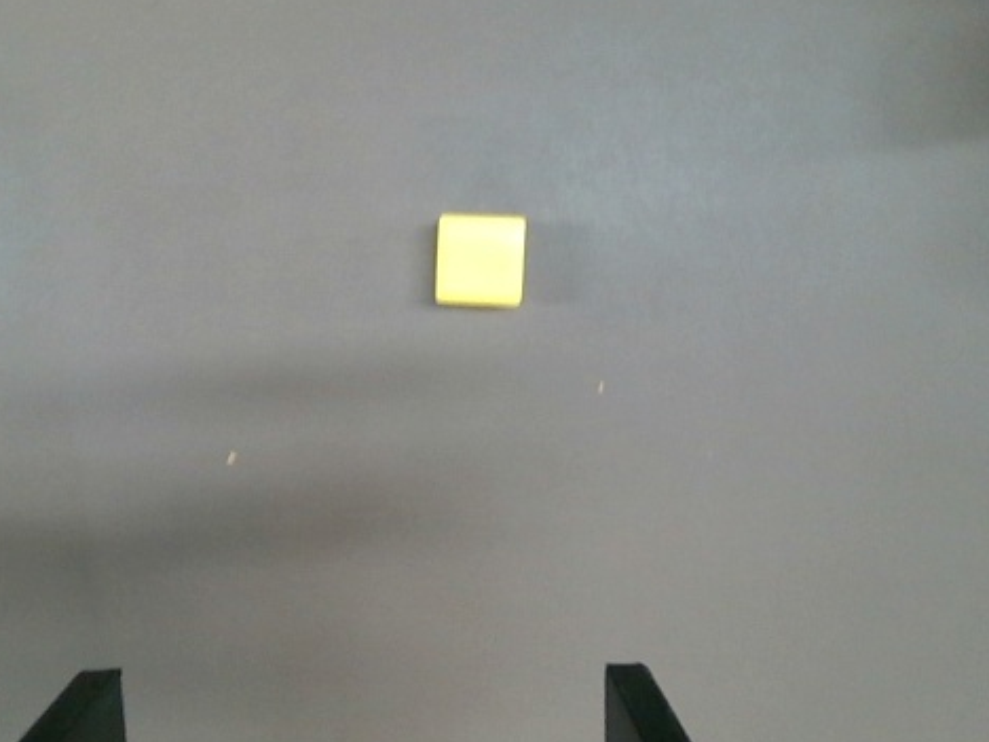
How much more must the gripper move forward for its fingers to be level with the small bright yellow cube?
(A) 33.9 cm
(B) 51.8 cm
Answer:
A
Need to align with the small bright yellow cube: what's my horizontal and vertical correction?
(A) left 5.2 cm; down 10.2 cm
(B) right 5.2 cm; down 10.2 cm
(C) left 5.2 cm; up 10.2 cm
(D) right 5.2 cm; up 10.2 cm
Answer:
D
